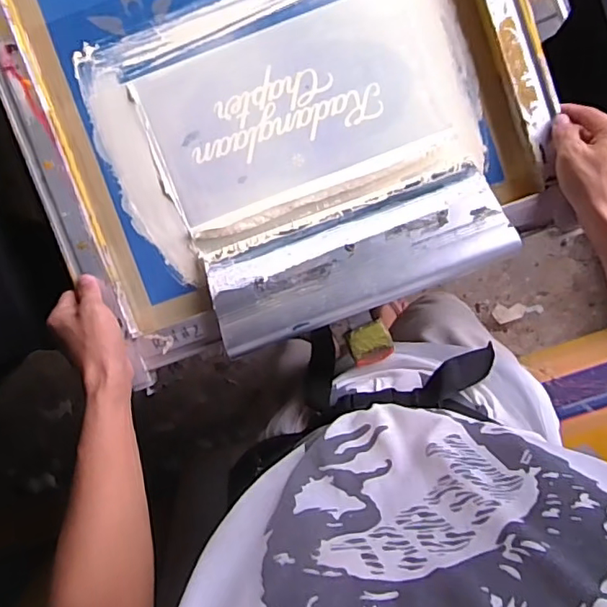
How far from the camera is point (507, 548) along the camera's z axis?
12.01 inches

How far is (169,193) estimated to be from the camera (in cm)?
58.7

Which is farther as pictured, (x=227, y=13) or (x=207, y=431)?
(x=207, y=431)

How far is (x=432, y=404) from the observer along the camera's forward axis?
0.506m

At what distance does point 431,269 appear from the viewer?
0.529 m

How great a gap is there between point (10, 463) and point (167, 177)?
1269mm

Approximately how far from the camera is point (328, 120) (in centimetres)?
58.2

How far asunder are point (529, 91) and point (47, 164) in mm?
501

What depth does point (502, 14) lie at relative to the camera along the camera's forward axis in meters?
0.545

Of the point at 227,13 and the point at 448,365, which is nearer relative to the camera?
the point at 448,365

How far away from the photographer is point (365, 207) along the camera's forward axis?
1.886ft

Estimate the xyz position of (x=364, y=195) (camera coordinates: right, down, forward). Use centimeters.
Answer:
(6.5, -11.6, 58.0)

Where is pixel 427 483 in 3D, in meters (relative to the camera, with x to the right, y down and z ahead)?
(0.090, 0.131, 0.393)

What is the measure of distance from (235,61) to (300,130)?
0.099m

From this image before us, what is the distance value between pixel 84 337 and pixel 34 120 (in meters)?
0.229

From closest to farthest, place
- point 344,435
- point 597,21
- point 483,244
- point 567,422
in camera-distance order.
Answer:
point 344,435 < point 483,244 < point 597,21 < point 567,422

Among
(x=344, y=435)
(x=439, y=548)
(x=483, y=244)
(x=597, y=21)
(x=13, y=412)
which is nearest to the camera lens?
(x=439, y=548)

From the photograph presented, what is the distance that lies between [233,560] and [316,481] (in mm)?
91

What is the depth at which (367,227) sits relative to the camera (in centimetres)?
56.1

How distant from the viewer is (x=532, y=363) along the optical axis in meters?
1.492

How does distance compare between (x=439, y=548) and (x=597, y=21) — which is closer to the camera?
(x=439, y=548)

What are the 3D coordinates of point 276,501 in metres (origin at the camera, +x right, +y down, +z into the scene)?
(-0.022, 0.159, 0.434)

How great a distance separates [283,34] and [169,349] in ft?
1.169
